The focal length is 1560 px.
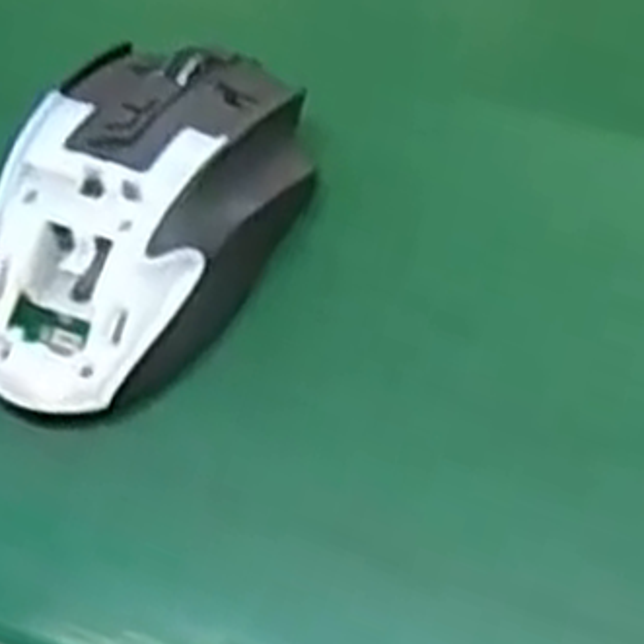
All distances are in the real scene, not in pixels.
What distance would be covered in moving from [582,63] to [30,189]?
37.6 centimetres

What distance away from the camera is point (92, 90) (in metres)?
0.433

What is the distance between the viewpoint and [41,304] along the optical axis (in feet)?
1.356

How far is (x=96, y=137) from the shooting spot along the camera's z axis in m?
0.418

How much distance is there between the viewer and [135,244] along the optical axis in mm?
401

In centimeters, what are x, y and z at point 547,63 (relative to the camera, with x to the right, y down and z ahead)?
(10.6, -12.2, 72.2)

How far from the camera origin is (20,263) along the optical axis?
41.0cm

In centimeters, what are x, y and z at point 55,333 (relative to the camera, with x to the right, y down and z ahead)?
(-6.8, 0.2, 41.6)

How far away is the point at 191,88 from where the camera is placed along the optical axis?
0.430 meters

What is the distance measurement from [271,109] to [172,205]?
0.049 meters

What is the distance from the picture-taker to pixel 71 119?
16.65 inches

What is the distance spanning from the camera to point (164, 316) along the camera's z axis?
15.85 inches

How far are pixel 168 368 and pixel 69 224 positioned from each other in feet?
0.148

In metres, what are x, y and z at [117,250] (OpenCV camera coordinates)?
(-0.051, -0.018, 0.400)

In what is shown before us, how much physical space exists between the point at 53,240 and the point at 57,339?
0.026m

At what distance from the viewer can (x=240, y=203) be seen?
0.411m
